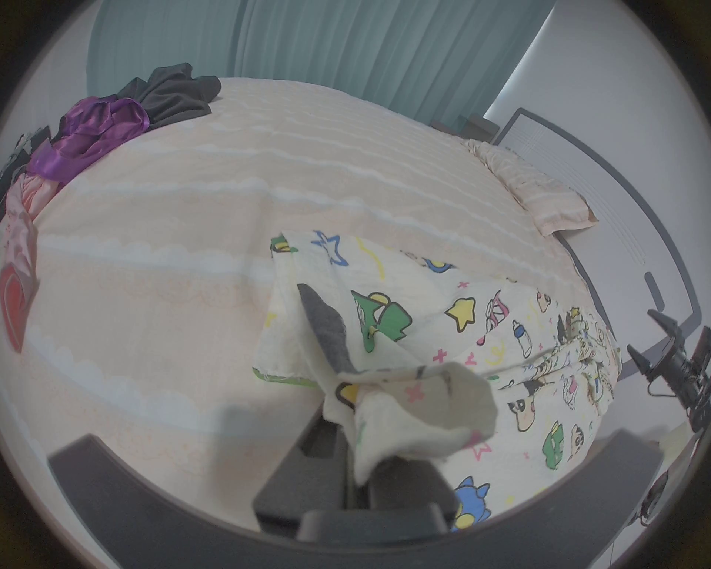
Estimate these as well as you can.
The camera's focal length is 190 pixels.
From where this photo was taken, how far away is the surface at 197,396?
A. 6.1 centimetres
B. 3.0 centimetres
A

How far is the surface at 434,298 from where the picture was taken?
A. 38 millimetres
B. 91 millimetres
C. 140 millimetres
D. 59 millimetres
C

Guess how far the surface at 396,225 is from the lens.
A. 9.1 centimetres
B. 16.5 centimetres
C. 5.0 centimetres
B

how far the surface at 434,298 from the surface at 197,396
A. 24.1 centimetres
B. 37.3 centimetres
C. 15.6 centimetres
C

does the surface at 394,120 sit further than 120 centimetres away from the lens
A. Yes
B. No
B

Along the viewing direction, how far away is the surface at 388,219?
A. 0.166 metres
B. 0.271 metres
A

